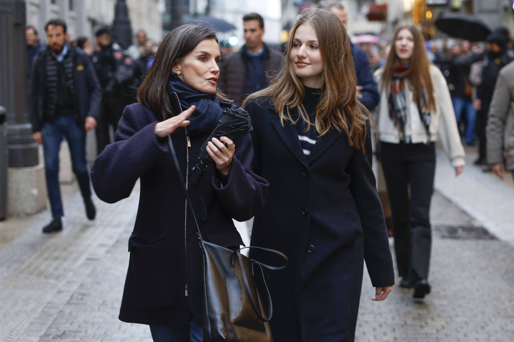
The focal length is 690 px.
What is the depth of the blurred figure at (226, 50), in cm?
1210.9
